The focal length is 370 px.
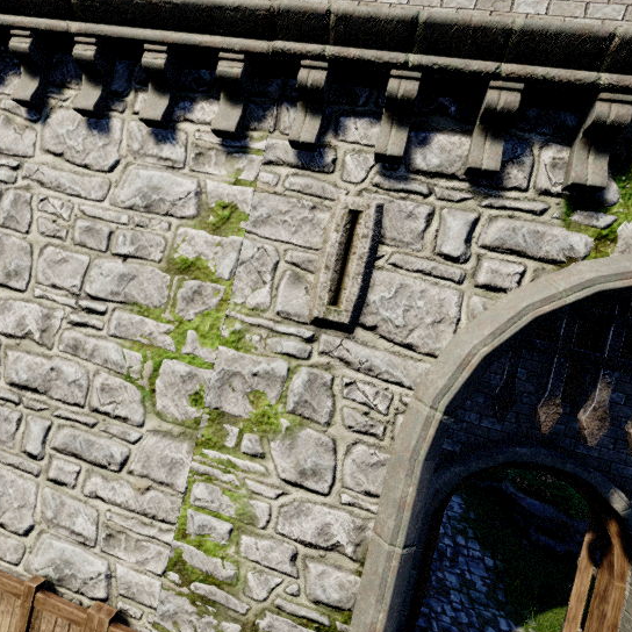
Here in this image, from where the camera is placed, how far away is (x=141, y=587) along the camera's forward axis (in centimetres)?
471

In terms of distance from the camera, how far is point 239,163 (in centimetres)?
454

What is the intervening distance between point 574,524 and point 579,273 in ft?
34.4

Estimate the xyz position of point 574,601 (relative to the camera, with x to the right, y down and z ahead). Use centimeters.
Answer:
(450, 496, 684)

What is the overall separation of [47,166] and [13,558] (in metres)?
5.33

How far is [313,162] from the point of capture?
4.37m

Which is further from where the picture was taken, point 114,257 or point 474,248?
point 114,257

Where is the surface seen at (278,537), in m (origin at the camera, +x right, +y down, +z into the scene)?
(-0.45, 2.56, 4.42)

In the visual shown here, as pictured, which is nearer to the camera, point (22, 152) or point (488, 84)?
point (488, 84)

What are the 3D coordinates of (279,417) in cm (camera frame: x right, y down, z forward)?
(-44, 119, 442)

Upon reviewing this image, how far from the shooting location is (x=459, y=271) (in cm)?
412

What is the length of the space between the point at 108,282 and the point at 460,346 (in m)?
4.40

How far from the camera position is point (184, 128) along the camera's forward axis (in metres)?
4.66

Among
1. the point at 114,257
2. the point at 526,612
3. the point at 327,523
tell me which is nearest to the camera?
the point at 327,523

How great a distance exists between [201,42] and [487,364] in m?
4.83

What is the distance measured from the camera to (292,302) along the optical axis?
440 centimetres

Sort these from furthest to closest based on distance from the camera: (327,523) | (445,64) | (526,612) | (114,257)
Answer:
(526,612) → (114,257) → (327,523) → (445,64)

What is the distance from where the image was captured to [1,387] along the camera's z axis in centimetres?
504

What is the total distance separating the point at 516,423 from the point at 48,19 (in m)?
9.04

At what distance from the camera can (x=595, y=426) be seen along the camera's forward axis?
4.47 meters

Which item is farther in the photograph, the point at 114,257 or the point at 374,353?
the point at 114,257

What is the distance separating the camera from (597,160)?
12.5ft

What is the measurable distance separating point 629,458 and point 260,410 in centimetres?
599
